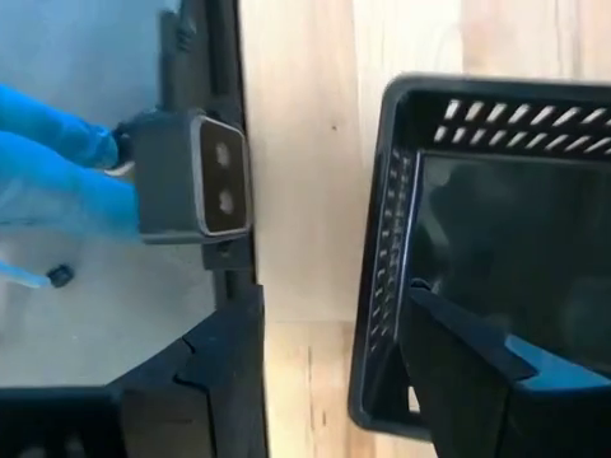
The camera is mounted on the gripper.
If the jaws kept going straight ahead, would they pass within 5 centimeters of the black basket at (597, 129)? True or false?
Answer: False
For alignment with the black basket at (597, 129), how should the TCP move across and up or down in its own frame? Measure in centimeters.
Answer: 8.5 centimeters to the right; 4.0 centimeters up
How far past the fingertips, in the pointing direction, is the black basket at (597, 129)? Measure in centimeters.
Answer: 3.7 centimeters
